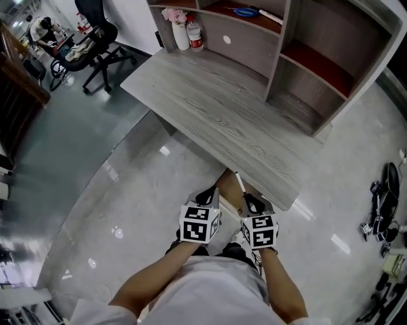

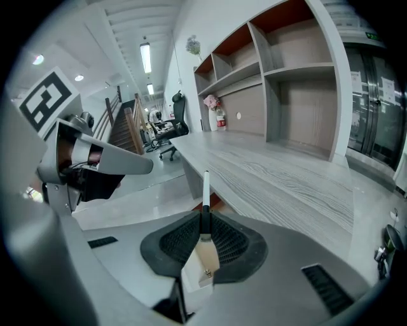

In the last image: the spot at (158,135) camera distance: 149.0 centimeters
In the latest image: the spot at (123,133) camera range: 271.1 centimeters
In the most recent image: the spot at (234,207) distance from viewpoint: 13.2 centimeters
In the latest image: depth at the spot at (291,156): 22.8 centimeters
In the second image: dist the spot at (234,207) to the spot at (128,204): 135.2 centimeters
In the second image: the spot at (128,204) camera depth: 94.0 centimeters
